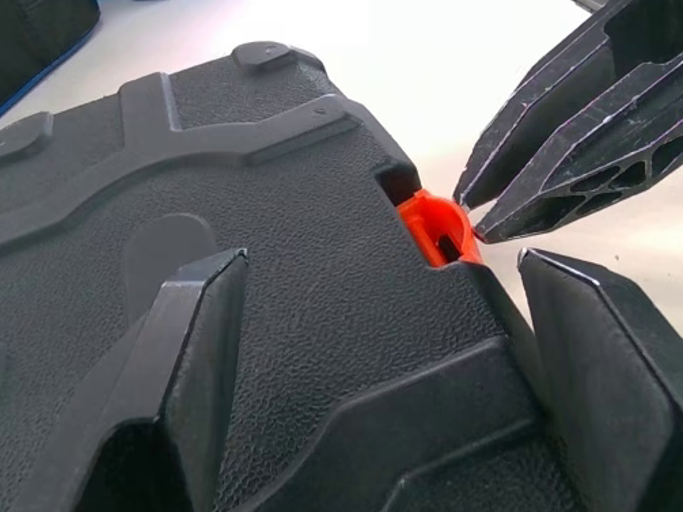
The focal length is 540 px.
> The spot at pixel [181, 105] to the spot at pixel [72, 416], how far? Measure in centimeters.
About 15.0 cm.
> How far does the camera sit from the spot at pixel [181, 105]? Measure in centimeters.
About 19.0 cm.
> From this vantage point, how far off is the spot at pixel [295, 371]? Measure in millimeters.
About 113 mm.
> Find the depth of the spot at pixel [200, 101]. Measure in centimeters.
About 18.9 cm.
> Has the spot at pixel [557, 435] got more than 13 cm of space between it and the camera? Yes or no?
No.
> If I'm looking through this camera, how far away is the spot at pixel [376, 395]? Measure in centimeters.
About 10.5 cm.
